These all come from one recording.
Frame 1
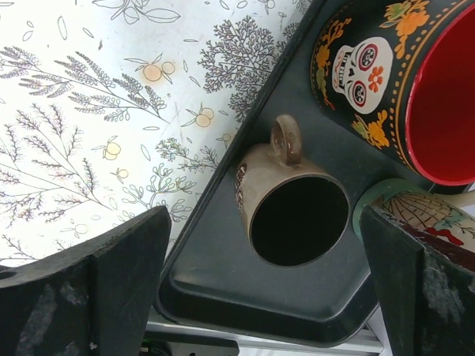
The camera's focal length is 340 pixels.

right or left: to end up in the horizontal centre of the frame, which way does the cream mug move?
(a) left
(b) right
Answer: (a)
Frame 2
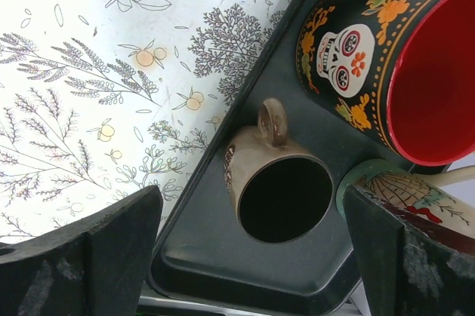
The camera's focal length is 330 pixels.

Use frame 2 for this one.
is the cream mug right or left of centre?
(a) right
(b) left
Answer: (a)
